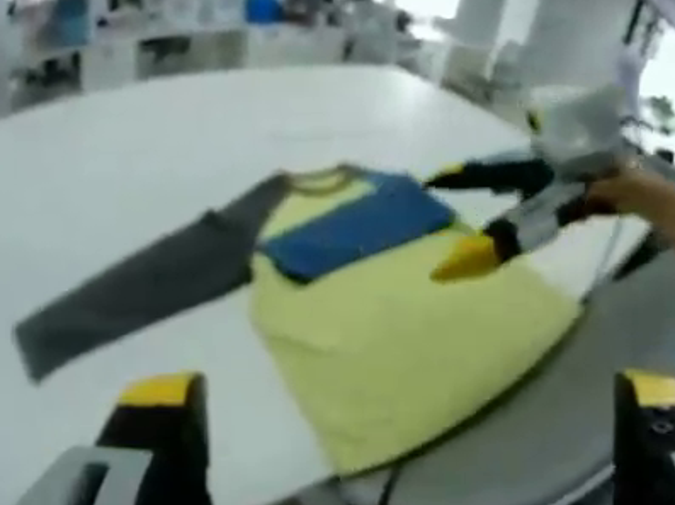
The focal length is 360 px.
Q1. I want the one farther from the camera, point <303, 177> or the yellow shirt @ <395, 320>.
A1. Point <303, 177>.

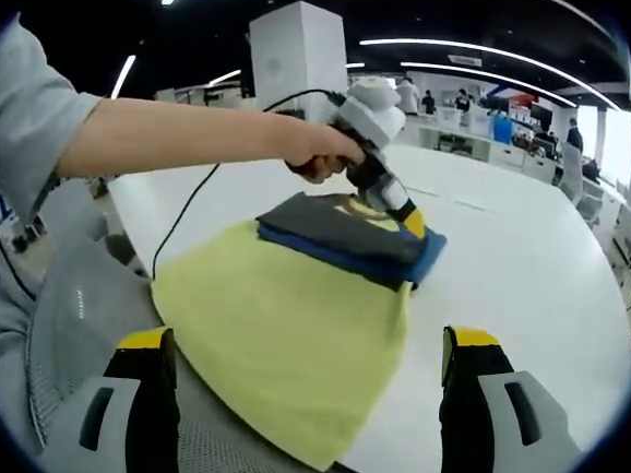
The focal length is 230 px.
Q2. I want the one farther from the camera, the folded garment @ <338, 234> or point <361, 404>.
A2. The folded garment @ <338, 234>.

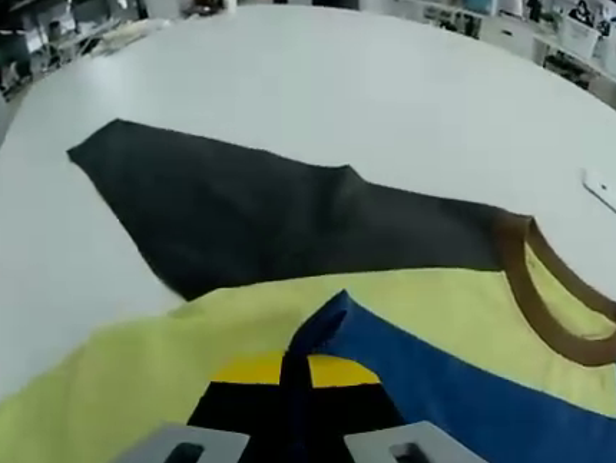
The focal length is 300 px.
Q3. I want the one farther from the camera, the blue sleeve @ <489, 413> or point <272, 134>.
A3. Point <272, 134>.

